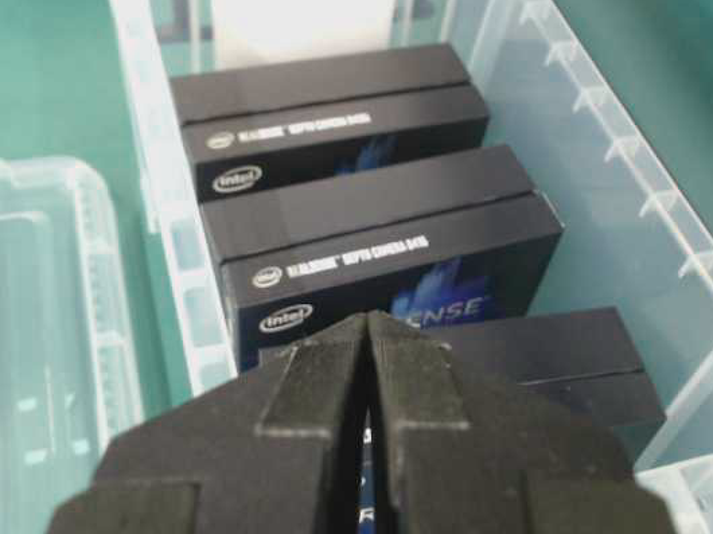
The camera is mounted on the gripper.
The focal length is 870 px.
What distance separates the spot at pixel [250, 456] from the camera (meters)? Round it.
0.09 meters from the camera.

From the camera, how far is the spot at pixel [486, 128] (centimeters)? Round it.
Roughly 41 centimeters.

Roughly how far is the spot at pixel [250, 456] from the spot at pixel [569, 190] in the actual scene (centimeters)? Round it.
30 centimeters

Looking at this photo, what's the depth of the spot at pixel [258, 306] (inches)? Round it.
The camera is 13 inches from the spot at pixel [258, 306].

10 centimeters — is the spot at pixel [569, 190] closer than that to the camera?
No.

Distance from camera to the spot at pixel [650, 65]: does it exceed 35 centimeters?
Yes.

